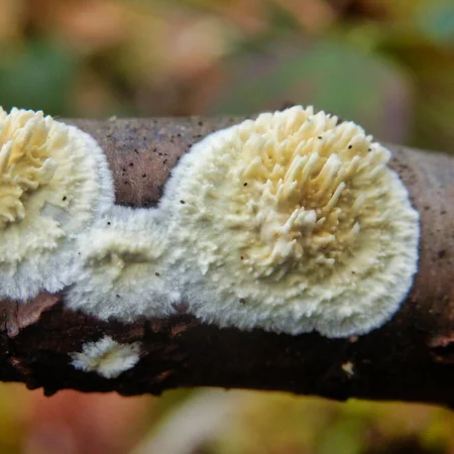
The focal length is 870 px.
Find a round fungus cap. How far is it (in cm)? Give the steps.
Pixel: (293, 227)
Endpoints: (165, 191), (416, 261)
Span in pixels = sqrt((416 - 165)**2 + (261 - 191)**2) = 261 px
Physical span ~ 2.0 cm
Distance from the camera = focal length * physical span / span in pixels = 870 * 2.0 / 261 = 6.7 cm
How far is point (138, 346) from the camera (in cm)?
6.7
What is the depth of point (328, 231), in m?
0.066
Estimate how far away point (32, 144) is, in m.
0.065
